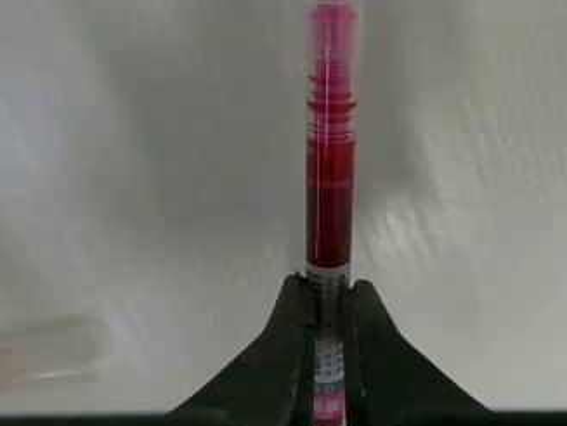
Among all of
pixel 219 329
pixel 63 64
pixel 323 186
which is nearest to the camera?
pixel 323 186

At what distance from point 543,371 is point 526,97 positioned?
0.080 metres

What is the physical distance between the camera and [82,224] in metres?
0.171

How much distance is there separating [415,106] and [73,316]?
0.102 m

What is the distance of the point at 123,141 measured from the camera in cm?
16.2

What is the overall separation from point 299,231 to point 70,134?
0.192ft

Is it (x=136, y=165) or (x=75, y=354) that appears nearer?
(x=136, y=165)

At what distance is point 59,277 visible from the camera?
178 mm

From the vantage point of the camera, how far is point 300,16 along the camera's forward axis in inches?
5.85

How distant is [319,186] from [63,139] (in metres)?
0.065

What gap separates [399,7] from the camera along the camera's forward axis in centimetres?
14.8

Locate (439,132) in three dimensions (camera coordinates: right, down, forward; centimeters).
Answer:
(3.7, -1.9, 15.9)

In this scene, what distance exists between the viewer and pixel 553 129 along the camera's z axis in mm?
158

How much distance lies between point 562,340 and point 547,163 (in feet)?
0.175

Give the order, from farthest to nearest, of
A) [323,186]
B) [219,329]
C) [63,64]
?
[219,329] > [63,64] > [323,186]

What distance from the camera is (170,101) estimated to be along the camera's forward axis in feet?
0.519

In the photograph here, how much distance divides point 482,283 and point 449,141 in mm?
41

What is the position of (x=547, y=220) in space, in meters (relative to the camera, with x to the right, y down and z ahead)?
(0.067, 0.002, 0.168)

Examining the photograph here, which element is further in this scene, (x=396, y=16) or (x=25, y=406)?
(x=25, y=406)

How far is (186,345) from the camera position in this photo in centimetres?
18.5

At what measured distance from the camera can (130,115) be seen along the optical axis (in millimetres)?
160

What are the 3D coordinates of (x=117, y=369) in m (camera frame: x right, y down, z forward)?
(-0.044, 0.042, 0.189)

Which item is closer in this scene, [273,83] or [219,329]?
[273,83]
